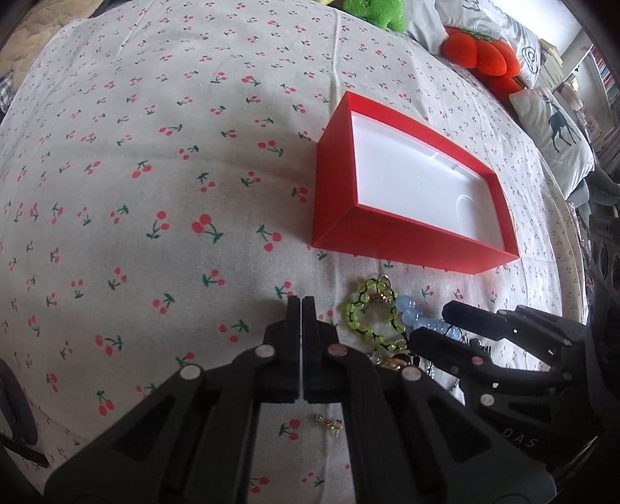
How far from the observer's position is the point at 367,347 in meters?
0.137

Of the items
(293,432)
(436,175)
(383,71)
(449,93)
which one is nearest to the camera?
(293,432)

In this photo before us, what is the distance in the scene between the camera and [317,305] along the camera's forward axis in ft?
0.445

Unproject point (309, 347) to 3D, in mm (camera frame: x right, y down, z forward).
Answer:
(4, 39, 84)

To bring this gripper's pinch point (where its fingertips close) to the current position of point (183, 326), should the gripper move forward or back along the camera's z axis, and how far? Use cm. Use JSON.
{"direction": "back", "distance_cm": 2.2}

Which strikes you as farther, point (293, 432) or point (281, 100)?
point (281, 100)

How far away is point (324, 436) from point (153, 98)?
285mm

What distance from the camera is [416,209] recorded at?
14.3 cm

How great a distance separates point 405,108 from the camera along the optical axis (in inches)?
9.06

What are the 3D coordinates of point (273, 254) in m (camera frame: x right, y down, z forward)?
(-0.015, 0.006, 0.136)

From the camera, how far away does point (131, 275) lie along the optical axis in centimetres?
10.8

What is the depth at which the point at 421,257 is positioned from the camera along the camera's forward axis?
0.506ft

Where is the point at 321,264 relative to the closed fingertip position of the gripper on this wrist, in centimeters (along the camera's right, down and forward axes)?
(1.4, -2.3, 1.6)

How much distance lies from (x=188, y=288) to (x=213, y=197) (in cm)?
5.5

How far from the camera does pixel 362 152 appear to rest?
0.140 metres

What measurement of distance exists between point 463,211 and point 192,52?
1.025 ft

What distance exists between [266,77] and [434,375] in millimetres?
295

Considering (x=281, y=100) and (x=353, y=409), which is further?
(x=281, y=100)

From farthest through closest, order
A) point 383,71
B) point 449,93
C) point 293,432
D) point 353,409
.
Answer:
point 449,93 > point 383,71 > point 293,432 > point 353,409

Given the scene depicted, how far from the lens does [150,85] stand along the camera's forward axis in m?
0.154

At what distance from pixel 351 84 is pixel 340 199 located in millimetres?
189

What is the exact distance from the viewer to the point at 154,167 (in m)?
0.131

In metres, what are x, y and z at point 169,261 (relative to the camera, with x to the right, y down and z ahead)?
(-0.071, 0.009, 0.117)

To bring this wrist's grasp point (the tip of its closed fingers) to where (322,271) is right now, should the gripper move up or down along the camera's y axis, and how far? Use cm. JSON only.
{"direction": "up", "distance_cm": 1.8}

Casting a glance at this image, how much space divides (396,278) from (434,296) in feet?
0.135

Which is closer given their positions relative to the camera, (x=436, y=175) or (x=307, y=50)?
(x=436, y=175)

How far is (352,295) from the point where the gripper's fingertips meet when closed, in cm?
3.7
